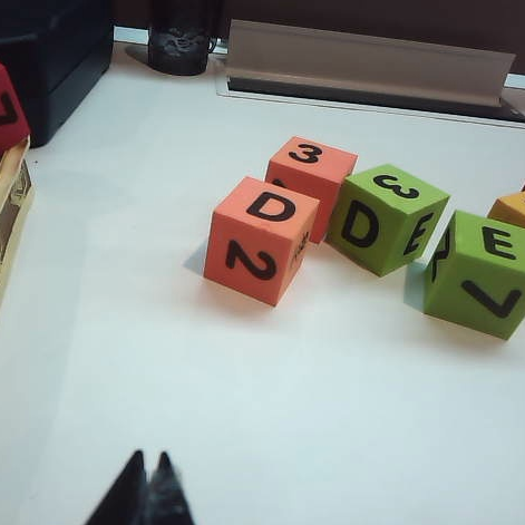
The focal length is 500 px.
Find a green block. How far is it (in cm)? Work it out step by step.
Pixel: (388, 211)
Edge pixels: (360, 264), (406, 171)
Span in pixels = √((406 − 360)² + (264 − 171)²) = 104 px
Real span ≈ 7.2 cm
Depth = focal length × real span ÷ span in pixels = 500 × 7.2 ÷ 104 = 34.6 cm
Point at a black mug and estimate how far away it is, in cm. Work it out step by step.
Pixel: (181, 44)
Edge pixels: (149, 37), (211, 37)
Span in pixels = 211 − 149 = 62 px
Real span ≈ 7.3 cm
Depth = focal length × real span ÷ span in pixels = 500 × 7.3 ÷ 62 = 58.9 cm
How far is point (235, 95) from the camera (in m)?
0.58
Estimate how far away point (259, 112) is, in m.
0.55
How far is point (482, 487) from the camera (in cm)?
22.8
